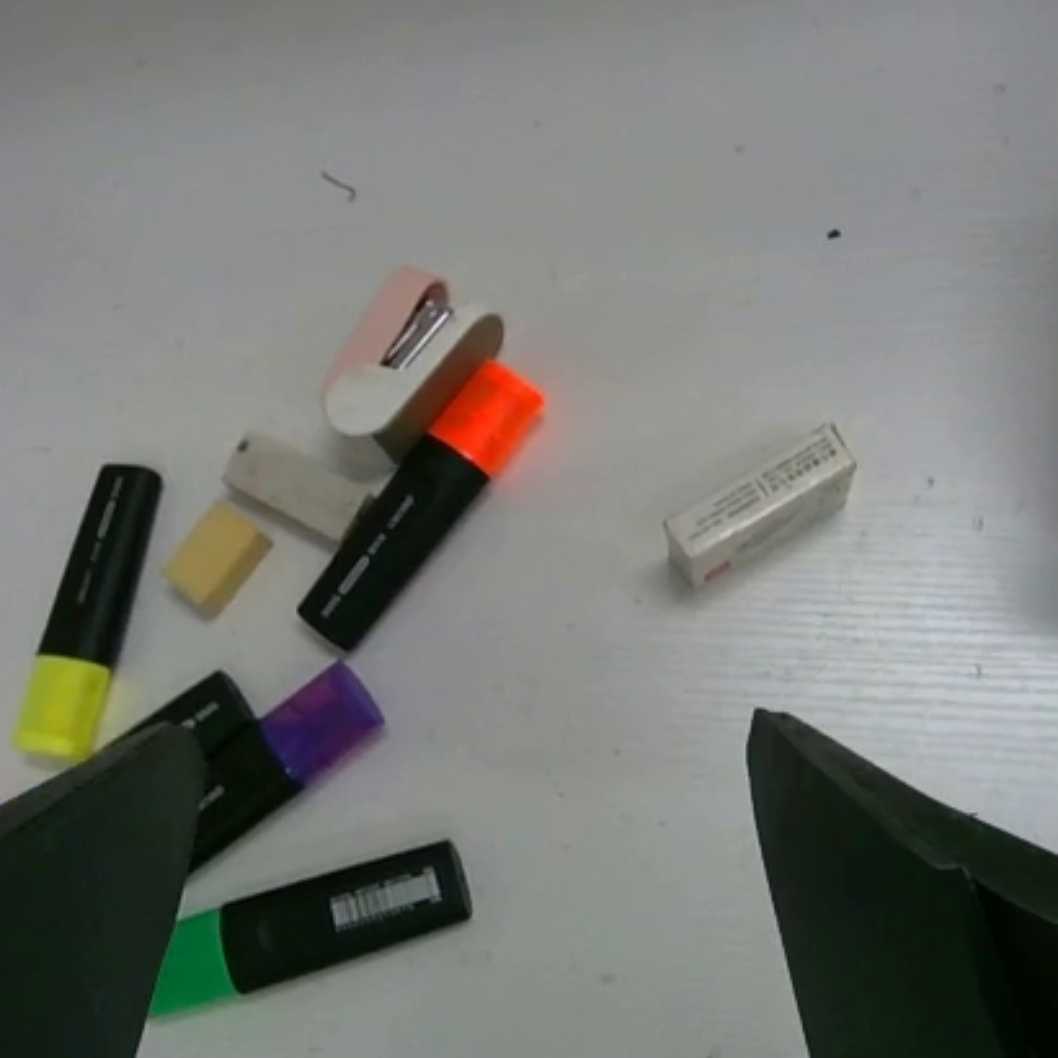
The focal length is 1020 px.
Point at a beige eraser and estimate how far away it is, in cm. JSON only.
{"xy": [225, 548], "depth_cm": 34.2}
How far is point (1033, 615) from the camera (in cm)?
28.8
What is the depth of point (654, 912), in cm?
28.9
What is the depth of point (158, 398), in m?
0.380
